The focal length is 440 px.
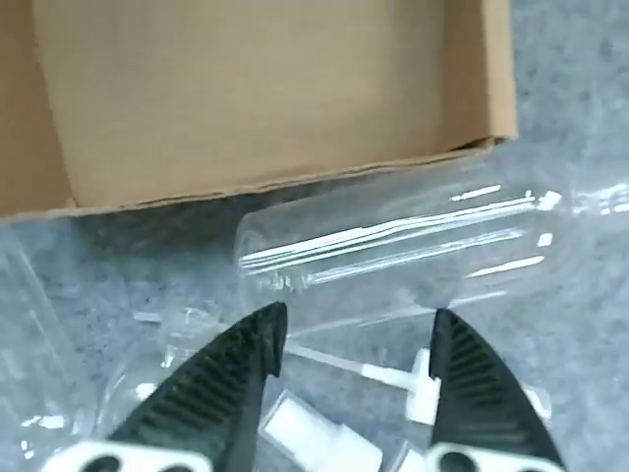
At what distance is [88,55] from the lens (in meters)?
0.148

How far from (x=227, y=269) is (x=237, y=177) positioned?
0.105 ft

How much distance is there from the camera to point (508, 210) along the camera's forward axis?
0.449 feet

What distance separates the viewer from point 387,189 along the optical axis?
141mm

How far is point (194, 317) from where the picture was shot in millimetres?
157

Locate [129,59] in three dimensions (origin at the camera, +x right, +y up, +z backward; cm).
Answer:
(-6.4, 5.8, -14.6)

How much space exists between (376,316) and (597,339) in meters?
0.069

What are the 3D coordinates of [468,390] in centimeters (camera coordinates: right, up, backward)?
(3.0, -3.3, -9.4)

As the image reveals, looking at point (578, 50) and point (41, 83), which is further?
point (41, 83)

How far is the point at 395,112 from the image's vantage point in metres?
0.136

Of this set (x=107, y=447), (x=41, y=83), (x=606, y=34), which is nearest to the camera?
(x=107, y=447)

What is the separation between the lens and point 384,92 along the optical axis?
13.6 centimetres

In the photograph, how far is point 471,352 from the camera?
0.354ft

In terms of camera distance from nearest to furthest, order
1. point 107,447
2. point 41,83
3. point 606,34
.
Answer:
point 107,447 → point 606,34 → point 41,83

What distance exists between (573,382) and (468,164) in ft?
0.254

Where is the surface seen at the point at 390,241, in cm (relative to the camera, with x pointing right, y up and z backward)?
(2.1, -0.2, -14.4)

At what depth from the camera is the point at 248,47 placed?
14.0cm

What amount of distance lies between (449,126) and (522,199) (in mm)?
32

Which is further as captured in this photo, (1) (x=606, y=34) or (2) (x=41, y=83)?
(2) (x=41, y=83)

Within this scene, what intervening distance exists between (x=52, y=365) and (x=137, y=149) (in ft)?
0.295

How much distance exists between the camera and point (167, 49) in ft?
0.471

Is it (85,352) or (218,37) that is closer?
(218,37)
